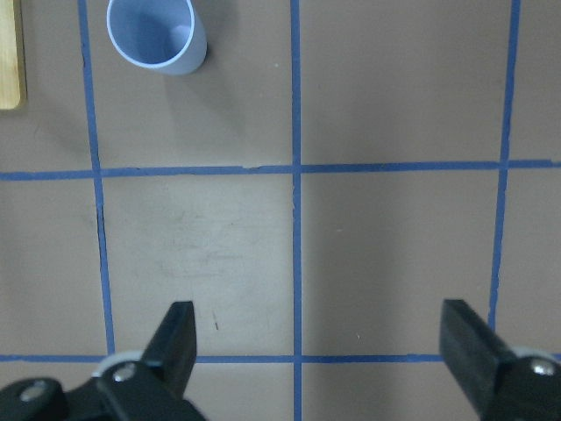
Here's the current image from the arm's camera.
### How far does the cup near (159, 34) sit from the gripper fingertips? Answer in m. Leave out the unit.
0.401

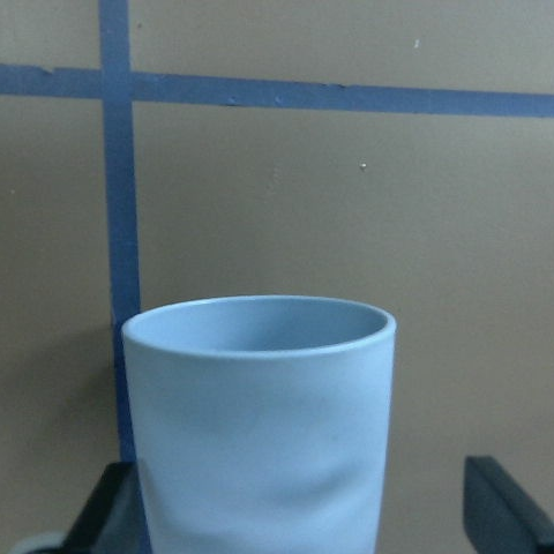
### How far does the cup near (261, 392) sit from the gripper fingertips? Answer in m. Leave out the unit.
0.049

